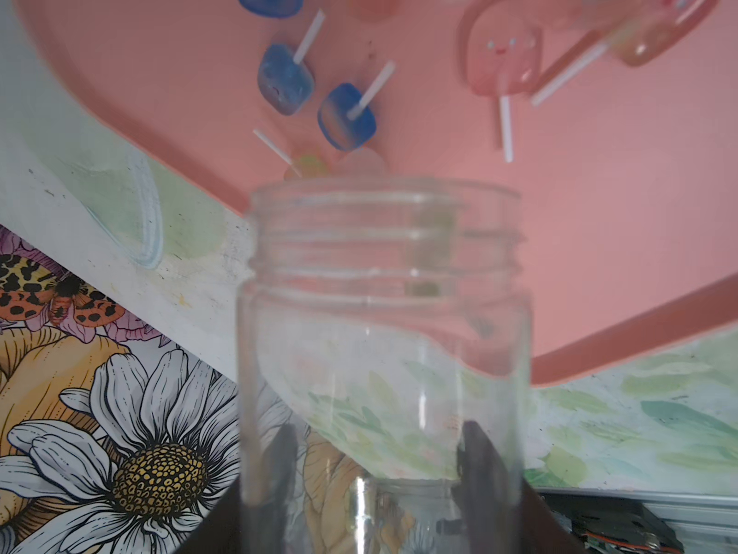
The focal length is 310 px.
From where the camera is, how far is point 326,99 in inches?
4.81

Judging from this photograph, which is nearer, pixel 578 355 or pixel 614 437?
pixel 578 355

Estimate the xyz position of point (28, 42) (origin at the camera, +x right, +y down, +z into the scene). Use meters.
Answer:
(-0.187, -0.121, 0.175)

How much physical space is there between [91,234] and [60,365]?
0.199 m

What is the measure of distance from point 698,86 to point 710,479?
253mm

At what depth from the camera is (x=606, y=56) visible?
3.35 inches

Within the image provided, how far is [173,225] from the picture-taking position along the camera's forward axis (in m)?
0.248

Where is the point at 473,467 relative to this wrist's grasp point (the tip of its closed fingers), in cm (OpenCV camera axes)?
(3.3, 1.5, 1.4)

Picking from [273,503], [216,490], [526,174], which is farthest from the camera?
[216,490]

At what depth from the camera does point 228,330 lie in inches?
13.68

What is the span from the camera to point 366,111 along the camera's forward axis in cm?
12.1

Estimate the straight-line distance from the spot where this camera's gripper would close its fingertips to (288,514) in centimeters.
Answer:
3.9

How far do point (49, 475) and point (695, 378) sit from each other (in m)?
0.587

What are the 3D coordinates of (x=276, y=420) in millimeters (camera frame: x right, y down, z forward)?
(-75, 109, 259)

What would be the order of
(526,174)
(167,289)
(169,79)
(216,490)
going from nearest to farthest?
1. (526,174)
2. (169,79)
3. (167,289)
4. (216,490)

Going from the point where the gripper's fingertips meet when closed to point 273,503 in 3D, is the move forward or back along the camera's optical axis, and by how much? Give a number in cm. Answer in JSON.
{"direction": "back", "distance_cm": 2.4}

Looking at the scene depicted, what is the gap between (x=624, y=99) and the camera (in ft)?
0.295

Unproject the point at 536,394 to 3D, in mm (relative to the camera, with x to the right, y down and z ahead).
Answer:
(114, 74, 208)

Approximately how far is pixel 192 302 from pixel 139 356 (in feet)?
0.630

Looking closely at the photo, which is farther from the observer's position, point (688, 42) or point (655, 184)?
point (655, 184)

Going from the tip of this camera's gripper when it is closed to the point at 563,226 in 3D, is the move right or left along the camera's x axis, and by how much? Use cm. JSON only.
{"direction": "right", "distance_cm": 7.6}

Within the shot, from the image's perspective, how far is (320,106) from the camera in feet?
0.424

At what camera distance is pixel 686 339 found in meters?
0.134

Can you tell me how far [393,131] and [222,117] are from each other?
8.8cm

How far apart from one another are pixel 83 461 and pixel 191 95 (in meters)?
0.444

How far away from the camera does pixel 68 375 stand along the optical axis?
0.405 meters

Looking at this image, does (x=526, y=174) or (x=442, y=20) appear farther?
(x=526, y=174)
